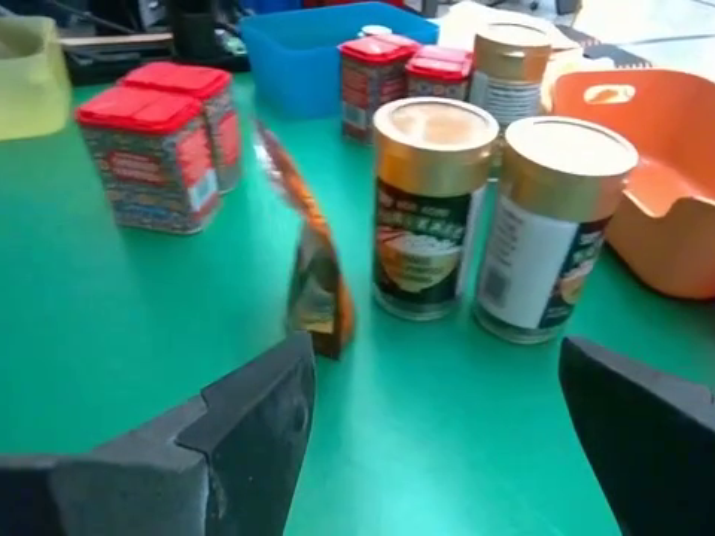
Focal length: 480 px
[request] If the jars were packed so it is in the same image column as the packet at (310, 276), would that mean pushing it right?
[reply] no
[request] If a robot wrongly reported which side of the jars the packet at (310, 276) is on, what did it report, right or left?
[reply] right
